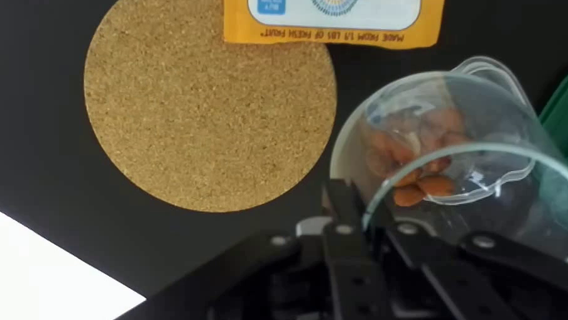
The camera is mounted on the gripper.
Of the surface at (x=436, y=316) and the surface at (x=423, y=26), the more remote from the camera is the surface at (x=423, y=26).
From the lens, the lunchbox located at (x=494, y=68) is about 33.2 cm away.
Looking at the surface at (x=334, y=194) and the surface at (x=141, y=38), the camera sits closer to the surface at (x=334, y=194).
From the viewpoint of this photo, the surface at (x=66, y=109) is 33.8 cm away.
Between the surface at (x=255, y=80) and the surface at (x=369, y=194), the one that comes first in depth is the surface at (x=369, y=194).
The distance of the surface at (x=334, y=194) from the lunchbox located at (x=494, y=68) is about 23.3 cm.
